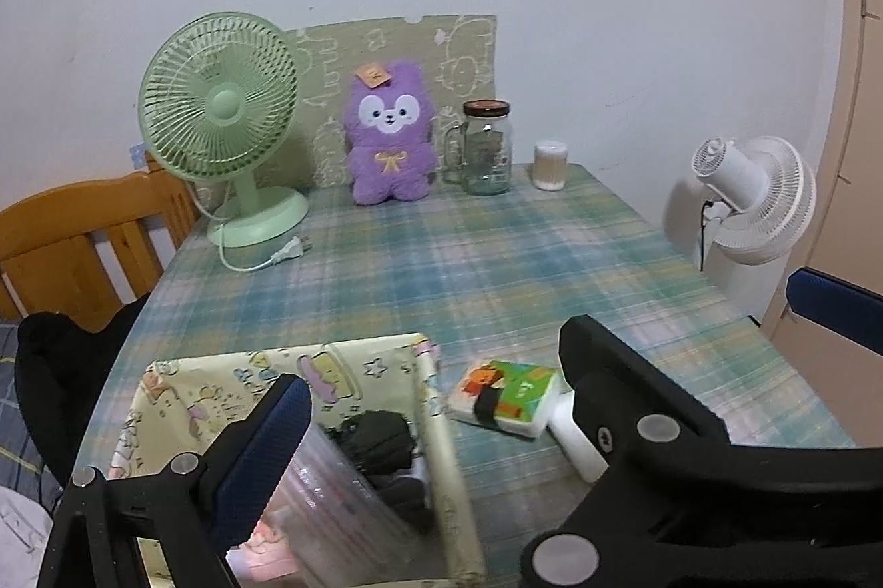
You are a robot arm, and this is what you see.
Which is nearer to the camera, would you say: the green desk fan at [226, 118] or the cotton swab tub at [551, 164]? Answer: The green desk fan.
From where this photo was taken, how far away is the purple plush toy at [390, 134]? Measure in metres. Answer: 0.578 metres.
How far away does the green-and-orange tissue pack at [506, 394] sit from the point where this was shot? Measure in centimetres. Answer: 28.2 centimetres.
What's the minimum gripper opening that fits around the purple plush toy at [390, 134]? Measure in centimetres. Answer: 13.2 centimetres.
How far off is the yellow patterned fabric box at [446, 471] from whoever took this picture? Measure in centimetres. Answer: 17.0 centimetres.
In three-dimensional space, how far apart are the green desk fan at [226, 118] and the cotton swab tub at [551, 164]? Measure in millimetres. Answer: 481 millimetres.
